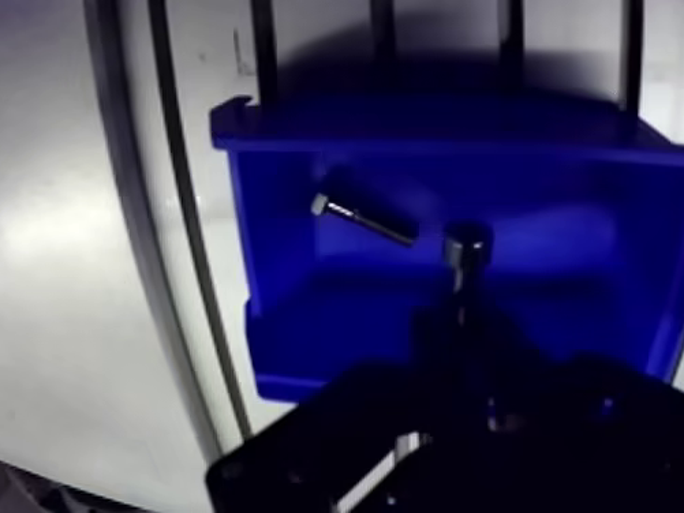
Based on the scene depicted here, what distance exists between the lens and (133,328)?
283 millimetres

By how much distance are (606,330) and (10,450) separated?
505 mm

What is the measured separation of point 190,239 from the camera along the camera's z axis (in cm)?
26.1

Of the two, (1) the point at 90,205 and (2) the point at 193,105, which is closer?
(2) the point at 193,105

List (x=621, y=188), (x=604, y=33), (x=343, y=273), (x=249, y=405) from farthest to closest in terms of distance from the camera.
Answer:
1. (x=249, y=405)
2. (x=343, y=273)
3. (x=621, y=188)
4. (x=604, y=33)

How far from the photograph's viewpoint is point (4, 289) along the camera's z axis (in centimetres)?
29.5

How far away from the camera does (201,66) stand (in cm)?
21.4

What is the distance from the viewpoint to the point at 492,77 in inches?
7.58

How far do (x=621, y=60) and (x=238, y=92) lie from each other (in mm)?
162

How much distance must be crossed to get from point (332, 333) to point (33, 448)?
1.156ft

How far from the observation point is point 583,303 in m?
0.22

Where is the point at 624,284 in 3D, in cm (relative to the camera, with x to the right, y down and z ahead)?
(11.6, 1.1, 19.3)

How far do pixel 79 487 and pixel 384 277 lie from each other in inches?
14.37

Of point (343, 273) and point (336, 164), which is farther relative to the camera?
point (343, 273)

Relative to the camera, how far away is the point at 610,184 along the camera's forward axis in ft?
0.65

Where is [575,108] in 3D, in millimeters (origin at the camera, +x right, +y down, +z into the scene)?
(84, -54, 171)

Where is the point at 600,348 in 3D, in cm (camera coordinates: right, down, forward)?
(10.3, 3.7, 19.0)

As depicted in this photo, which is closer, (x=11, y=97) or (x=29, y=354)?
(x=11, y=97)

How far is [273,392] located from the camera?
19.6 cm

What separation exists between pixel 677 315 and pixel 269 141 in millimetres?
140

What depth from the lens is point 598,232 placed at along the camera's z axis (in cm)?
21.0

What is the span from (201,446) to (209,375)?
0.06 meters

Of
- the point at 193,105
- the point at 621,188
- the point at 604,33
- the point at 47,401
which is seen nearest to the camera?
the point at 604,33
